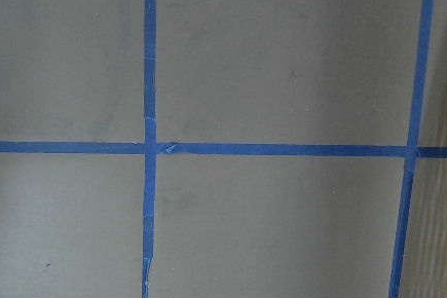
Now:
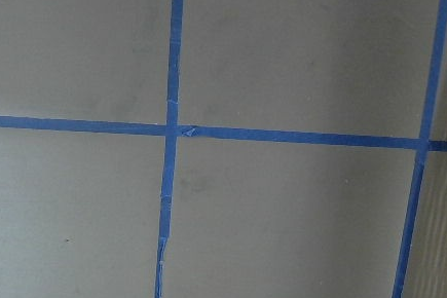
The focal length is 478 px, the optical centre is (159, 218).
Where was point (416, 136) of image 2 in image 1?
[404, 143]
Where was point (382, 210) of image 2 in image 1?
[372, 220]
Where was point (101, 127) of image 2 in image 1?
[77, 148]
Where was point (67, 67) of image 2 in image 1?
[39, 88]
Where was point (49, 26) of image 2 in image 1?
[19, 46]
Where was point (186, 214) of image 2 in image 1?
[170, 233]
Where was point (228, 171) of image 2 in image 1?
[211, 187]
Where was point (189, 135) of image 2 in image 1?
[169, 152]
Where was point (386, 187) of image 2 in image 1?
[375, 197]
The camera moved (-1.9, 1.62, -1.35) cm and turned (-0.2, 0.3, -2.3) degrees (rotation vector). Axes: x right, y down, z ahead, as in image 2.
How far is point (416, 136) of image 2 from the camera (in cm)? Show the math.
Same point in image 1: (404, 143)
Lens distortion: small
With the camera's turn undone = (404, 143) rotated by (0.2, -0.3, 2.3) degrees = (404, 151)
Disparity in y = 151 - 136 = 15 px
Pixels from centre = 151 - 218 = -67 px
Depth = (focal length * move down - pixels from centre * move ahead) / disparity = (478 * 1.62 - (-67) * (-1.35)) / 15 = (774.36 - 90.45) / 15 = 683.91 / 15 = 45.6 cm
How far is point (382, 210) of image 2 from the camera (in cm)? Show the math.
Same point in image 1: (372, 220)
Lens distortion: small
With the camera's turn undone = (372, 220) rotated by (0.2, -0.3, 2.3) degrees = (369, 227)
Disparity in y = 227 - 210 = 17 px
Pixels from centre = 227 - 218 = 9 px
Depth = (focal length * move down - pixels from centre * move ahead) / disparity = (478 * 1.62 - 9 * (-1.35)) / 17 = (774.36 - (-12.15)) / 17 = 786.51 / 17 = 46.3 cm
